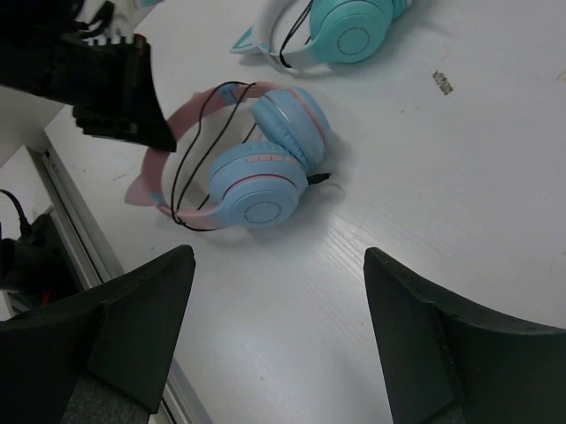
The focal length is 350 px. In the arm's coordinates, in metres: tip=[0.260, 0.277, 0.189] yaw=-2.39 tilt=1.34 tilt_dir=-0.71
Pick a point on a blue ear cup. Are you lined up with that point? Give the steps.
Blue ear cup: pixel (258, 181)
Spot straight below the gripper: (366, 312)
Offset right in the picture ≈ -0.063 m
Offset up in the picture ≈ 0.098 m
Picture right, in the arm's axes = (cos(yaw), sin(yaw)) = (cos(-2.39), sin(-2.39)) = (-0.731, -0.683)
Picture up, in the arm's axes = (-sin(yaw), cos(yaw)) = (0.683, -0.731)
Move = offset right · picture right + offset up · picture up = -0.063 · (-0.731, -0.683) + 0.098 · (0.683, -0.731) = (0.113, -0.029) m
Target = tip + move = (0.260, 0.277) + (0.113, -0.029) = (0.373, 0.248) m
Length of the move = √(0.113² + (-0.029)²) = 0.117 m
Lined up (within 0.02 m)? 0.117 ≥ 0.02, so no
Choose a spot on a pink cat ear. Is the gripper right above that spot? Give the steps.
Pink cat ear: pixel (138, 196)
Spot straight below the gripper: (366, 312)
Offset right in the picture ≈ -0.226 m
Offset up in the picture ≈ 0.127 m
Picture right, in the arm's axes = (cos(yaw), sin(yaw)) = (cos(-2.39), sin(-2.39)) = (-0.731, -0.683)
Picture up, in the arm's axes = (-sin(yaw), cos(yaw)) = (0.683, -0.731)
Move = offset right · picture right + offset up · picture up = -0.226 · (-0.731, -0.683) + 0.127 · (0.683, -0.731) = (0.252, 0.062) m
Target = tip + move = (0.260, 0.277) + (0.252, 0.062) = (0.512, 0.339) m
Length of the move = √(0.252² + 0.062²) = 0.260 m
Lined up (within 0.02 m)? 0.260 ≥ 0.02, so no
